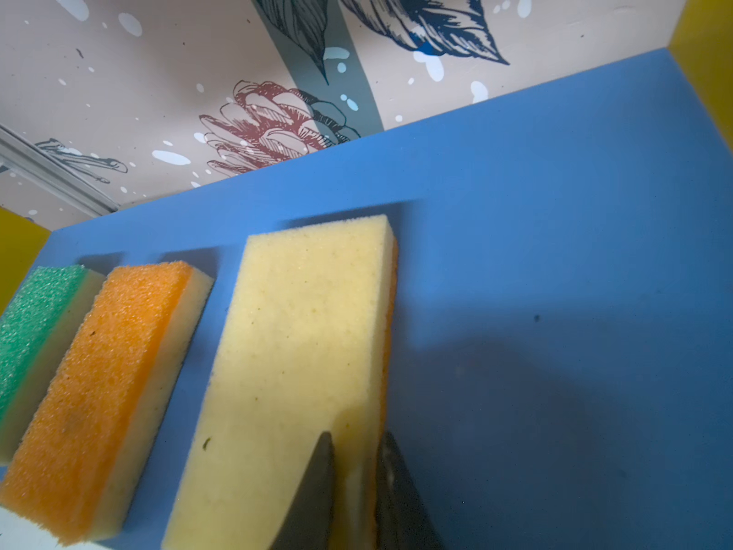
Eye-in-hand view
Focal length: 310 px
the tan sponge at pixel (298, 357) left/right of gripper	Left.
the orange sponge at pixel (107, 381) forward distance from tips along the tool axis	51 millimetres.
Hand cam up/down from the tool axis for the tan sponge at pixel (298, 357)	Up.
the green sponge at pixel (8, 357) side relative to gripper (left/right)	Left.
the orange sponge at pixel (107, 381) horizontal side vs hand	Left.
the tan sponge at pixel (298, 357) depth along approach from the jaw tips	22 millimetres.
